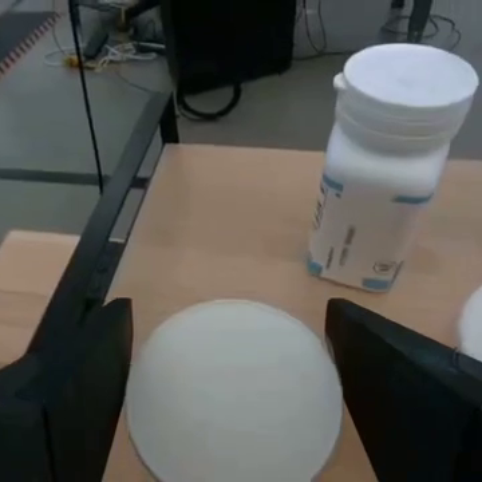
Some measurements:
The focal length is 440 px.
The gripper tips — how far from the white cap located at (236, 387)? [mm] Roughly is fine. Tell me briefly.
Estimated at 26 millimetres.
